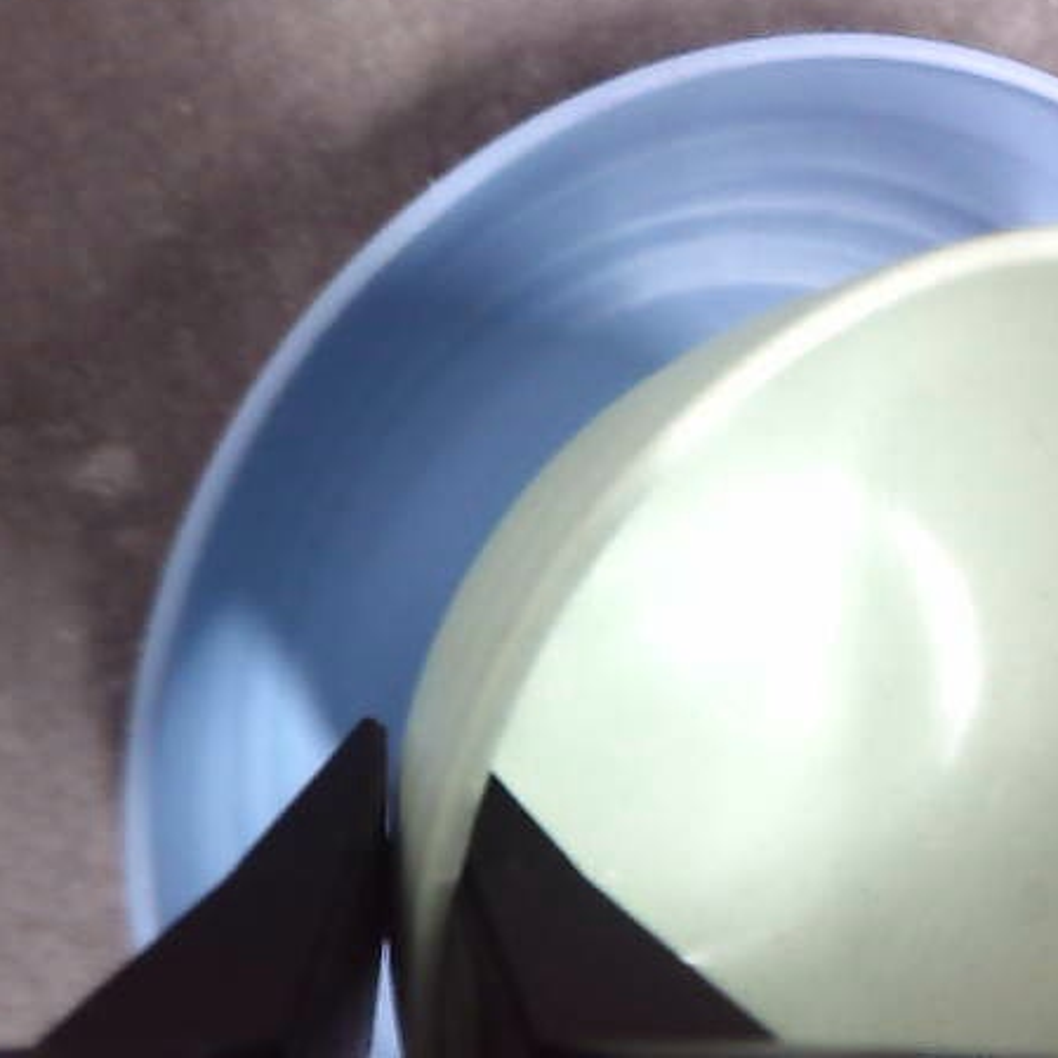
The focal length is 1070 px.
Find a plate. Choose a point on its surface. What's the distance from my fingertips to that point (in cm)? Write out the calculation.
Where the fingertips would meet: pixel (415, 751), depth ~ 12.3 cm
Plate: pixel (413, 448), depth ~ 15.7 cm
Ahead = object depth - fingertip depth = 15.7 - 12.3 = 3.4 cm
Right of the fingertips ~ 0.0 cm
Down from the fingertips ~ -3.6 cm
Total distance = sqrt(ahead**2 + right**2 + down**2) = sqrt(3.4**2 + 0.0**2 + (-3.6)**2) = 5.0 cm
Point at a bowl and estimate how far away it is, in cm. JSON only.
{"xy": [814, 682], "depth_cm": 15.4}
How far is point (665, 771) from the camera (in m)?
0.15
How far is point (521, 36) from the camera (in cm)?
16.1
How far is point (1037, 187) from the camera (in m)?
0.16
